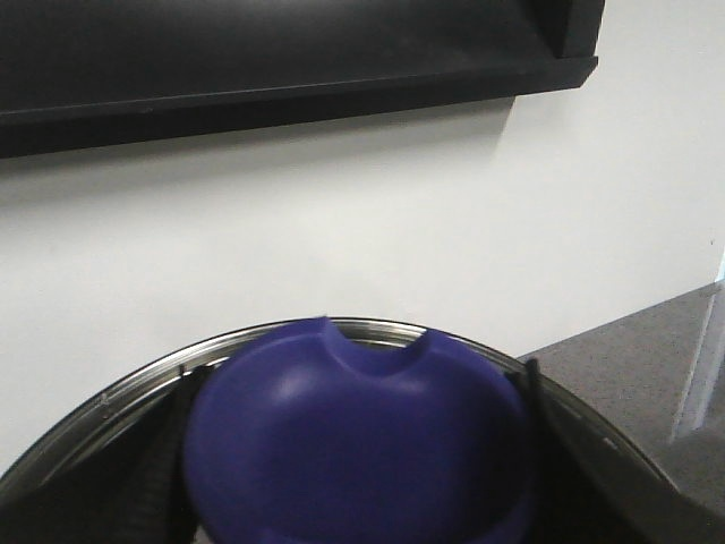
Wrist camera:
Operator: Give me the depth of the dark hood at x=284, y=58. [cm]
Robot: around 32.9 cm
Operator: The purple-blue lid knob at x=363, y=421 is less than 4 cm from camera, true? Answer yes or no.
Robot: no
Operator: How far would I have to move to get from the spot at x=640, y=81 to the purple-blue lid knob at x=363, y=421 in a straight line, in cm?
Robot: around 56.7 cm
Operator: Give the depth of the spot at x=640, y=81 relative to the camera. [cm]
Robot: around 55.0 cm
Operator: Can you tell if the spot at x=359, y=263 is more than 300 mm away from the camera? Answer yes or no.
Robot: yes
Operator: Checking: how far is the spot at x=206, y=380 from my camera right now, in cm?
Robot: around 9.2 cm
